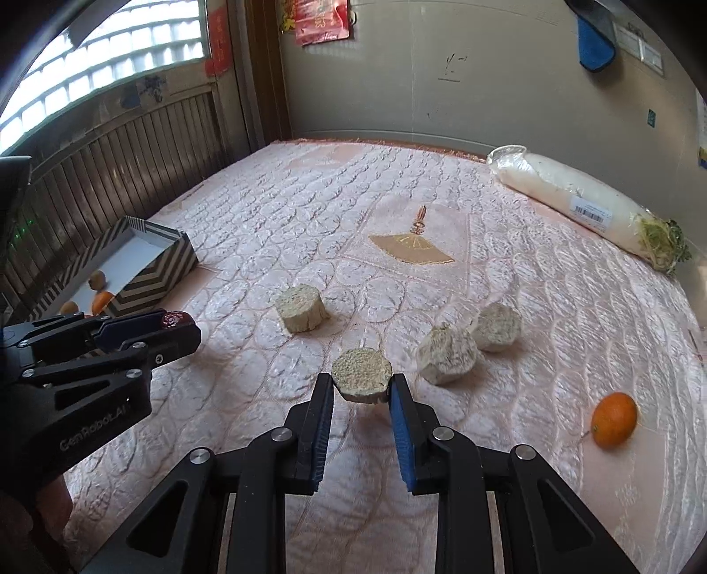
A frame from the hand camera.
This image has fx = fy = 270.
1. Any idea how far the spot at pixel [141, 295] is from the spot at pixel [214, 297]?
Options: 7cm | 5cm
7cm
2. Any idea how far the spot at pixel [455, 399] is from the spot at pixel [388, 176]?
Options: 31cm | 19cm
31cm
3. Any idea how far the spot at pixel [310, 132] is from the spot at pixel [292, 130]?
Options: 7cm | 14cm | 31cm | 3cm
7cm
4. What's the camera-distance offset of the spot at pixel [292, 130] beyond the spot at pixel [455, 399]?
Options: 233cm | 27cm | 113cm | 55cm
55cm
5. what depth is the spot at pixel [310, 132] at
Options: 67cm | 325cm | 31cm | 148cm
67cm
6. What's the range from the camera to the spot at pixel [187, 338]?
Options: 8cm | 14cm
14cm
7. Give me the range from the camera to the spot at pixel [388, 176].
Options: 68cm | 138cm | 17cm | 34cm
34cm
